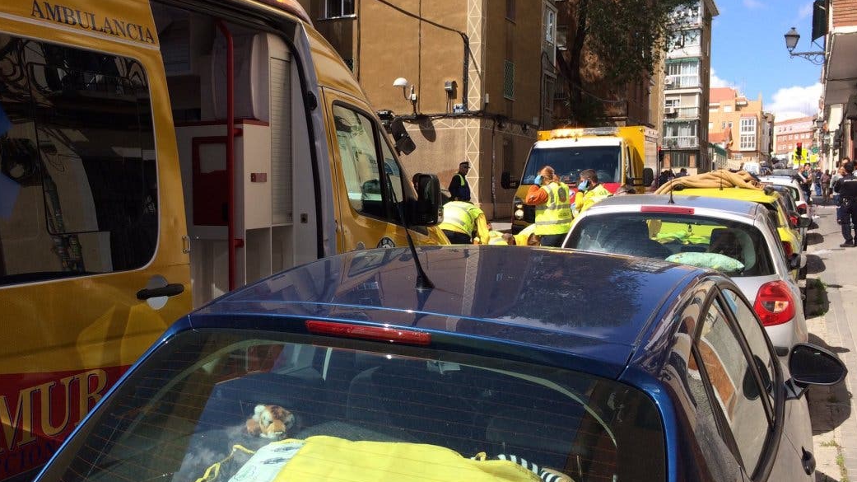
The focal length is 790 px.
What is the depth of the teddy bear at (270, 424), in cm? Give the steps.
Opposite edges: (245, 423), (295, 422)
Physical size: about 11.9 cm
Apparent size = sqrt((295 - 245)^2 + (423 - 422)^2) = 50 px
Distance from the camera = focal length * physical size / apparent size = 790 * 11.9 / 50 = 188.0 cm
